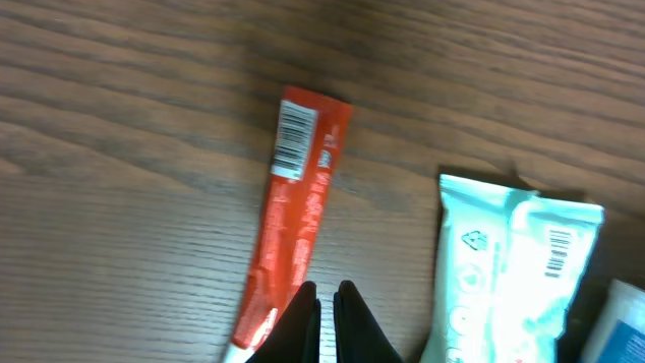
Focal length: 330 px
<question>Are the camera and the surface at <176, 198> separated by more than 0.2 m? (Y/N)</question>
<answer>N.</answer>
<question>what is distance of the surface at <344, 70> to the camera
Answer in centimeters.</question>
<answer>15.8 cm.</answer>
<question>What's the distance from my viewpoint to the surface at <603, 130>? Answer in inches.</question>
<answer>6.9 in.</answer>
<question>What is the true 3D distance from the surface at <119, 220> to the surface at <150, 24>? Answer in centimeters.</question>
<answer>9.0 cm.</answer>
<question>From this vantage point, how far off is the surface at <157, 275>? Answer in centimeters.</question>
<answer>15.9 cm.</answer>
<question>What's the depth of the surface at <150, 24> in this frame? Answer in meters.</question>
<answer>0.147 m.</answer>
